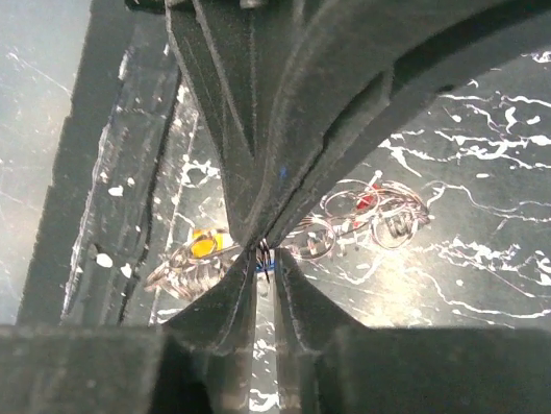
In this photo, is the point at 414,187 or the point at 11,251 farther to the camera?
the point at 11,251

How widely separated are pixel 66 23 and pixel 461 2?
0.528 metres

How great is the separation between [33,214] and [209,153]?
0.711ft

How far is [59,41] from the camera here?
46.7 centimetres

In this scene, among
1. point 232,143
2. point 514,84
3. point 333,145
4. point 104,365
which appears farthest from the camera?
point 514,84

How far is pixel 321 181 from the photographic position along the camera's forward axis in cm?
11.1

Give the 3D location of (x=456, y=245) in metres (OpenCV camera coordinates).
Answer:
(0.170, 0.036, 0.384)

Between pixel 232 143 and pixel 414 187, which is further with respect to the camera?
pixel 414 187

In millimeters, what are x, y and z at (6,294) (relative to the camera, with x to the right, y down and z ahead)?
(-305, 99, 454)

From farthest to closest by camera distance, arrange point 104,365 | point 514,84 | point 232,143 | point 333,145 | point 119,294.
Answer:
point 119,294 > point 514,84 > point 232,143 > point 333,145 > point 104,365

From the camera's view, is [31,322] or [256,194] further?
[31,322]

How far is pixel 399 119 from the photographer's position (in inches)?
3.78

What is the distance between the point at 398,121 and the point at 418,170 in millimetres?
317

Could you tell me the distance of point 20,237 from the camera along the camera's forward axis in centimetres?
45.7

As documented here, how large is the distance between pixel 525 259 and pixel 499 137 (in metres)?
0.115

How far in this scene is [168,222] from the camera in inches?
17.12

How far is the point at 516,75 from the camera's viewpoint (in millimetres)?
386

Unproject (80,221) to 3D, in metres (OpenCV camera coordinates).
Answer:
(-0.214, 0.016, 0.445)

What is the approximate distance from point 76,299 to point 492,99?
474mm

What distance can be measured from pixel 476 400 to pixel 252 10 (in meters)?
0.097

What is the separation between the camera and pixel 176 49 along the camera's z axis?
120 millimetres

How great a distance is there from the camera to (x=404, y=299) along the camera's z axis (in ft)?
1.273

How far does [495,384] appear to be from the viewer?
3.1 centimetres
